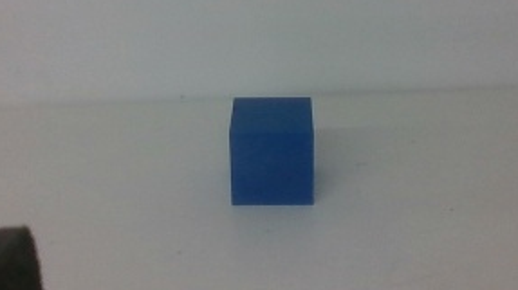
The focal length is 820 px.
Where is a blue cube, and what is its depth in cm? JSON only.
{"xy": [271, 150], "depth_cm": 48.6}
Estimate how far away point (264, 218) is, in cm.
49.4
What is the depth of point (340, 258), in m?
0.456
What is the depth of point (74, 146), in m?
0.589
